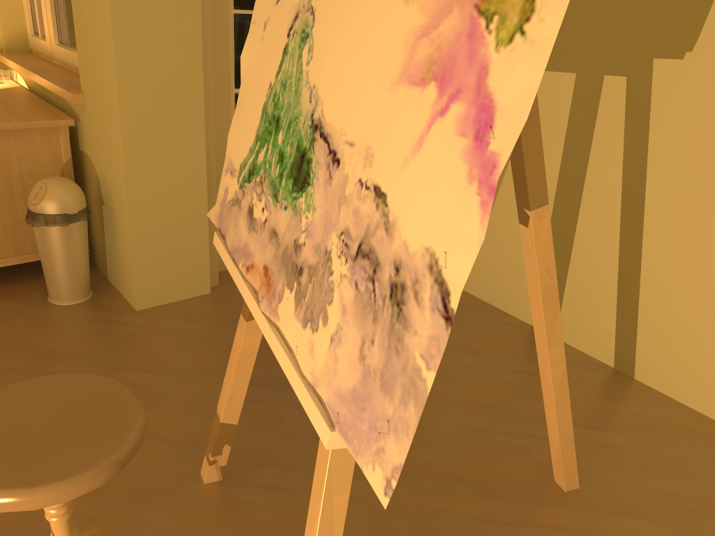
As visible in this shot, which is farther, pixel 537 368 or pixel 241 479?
pixel 537 368

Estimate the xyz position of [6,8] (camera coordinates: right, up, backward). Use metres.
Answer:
(-2.04, 1.51, -3.59)

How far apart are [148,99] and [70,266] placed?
788 millimetres

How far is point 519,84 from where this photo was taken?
0.61 metres

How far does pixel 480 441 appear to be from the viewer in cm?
200

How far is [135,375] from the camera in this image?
221 centimetres

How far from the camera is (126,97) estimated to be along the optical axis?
2.30 metres

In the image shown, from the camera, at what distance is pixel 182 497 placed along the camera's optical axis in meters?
1.70

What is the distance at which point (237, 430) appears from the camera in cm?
197

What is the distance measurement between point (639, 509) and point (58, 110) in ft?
9.16

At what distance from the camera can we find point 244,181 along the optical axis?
4.56ft

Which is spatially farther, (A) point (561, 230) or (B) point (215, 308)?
(B) point (215, 308)

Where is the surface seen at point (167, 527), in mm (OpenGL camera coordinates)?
(-491, -674, -1604)

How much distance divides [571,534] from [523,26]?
1.49m

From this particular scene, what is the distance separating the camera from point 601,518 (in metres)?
1.73

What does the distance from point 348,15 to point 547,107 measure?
1691 mm

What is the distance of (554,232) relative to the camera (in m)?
2.56

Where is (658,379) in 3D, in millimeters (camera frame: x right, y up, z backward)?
(1134, -419, -2330)

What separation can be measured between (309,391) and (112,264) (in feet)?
6.95

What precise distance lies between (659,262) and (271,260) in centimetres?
164

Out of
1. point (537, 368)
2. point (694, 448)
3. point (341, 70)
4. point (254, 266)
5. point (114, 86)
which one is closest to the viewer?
point (341, 70)

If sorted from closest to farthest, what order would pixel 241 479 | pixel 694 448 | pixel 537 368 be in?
pixel 241 479 < pixel 694 448 < pixel 537 368

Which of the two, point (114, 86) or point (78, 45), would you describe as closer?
point (114, 86)
